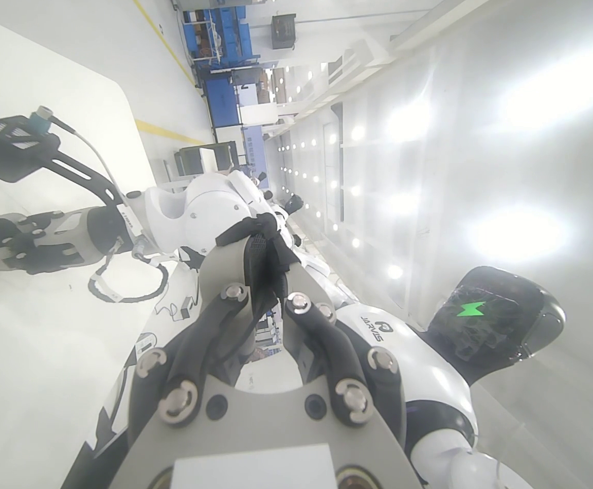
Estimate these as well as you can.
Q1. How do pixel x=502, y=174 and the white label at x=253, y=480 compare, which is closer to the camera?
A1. the white label at x=253, y=480

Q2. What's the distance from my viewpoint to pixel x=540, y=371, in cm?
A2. 323.7 centimeters

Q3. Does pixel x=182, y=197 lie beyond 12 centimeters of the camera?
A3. yep

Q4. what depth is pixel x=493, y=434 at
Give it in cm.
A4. 352.8 centimeters

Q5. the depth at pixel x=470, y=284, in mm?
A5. 586 millimeters

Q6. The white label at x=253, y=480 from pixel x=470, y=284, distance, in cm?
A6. 67.8 centimeters

